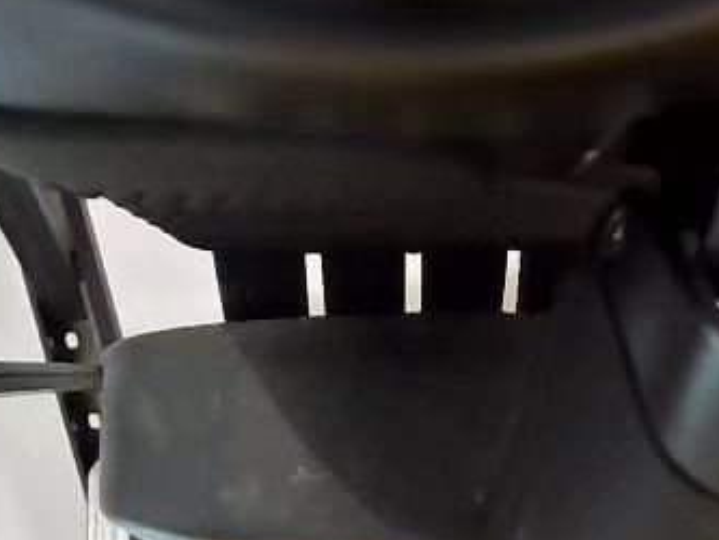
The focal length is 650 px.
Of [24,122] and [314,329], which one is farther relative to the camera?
[314,329]

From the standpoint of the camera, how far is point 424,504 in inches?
3.15

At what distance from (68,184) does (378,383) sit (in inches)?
1.61

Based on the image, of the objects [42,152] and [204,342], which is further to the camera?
[204,342]

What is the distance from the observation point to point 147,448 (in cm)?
9.3

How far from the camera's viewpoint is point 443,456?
0.080 metres

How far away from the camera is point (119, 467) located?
95mm

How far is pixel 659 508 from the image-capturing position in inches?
2.26

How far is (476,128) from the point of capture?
0.059 m

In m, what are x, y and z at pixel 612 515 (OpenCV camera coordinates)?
(0.025, 0.024, 0.060)

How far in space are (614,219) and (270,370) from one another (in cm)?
4.8

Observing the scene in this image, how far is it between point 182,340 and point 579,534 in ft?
0.194

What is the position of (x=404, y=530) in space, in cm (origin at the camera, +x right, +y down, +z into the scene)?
(0.6, 3.3, 8.0)

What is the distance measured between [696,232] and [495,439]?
34mm

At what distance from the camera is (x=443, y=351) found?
0.269 feet

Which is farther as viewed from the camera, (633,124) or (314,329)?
(314,329)

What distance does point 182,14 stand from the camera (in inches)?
2.08

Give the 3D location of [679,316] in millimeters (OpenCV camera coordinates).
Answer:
(27, 4, 55)

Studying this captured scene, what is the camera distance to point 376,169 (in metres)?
0.064

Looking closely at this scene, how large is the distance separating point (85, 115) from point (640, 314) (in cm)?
5.1

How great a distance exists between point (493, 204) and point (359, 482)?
0.040m
